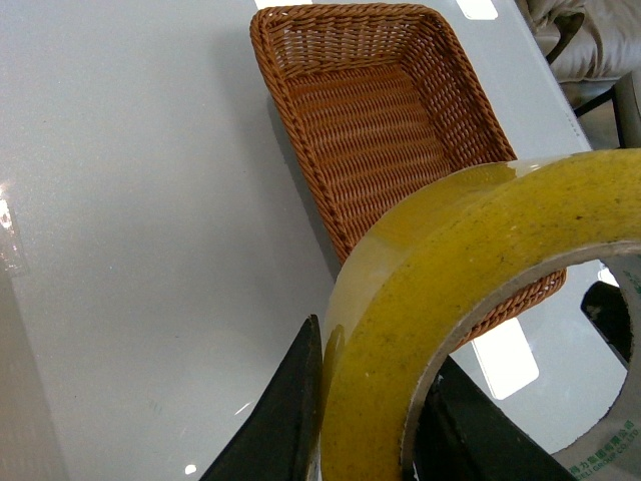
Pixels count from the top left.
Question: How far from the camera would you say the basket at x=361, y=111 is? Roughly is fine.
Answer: roughly 43 cm

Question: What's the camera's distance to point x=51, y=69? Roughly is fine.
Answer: roughly 34 cm

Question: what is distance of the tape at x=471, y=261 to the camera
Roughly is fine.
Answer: roughly 7 cm

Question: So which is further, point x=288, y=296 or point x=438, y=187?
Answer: point x=288, y=296

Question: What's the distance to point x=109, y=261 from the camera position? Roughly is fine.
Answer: roughly 31 cm

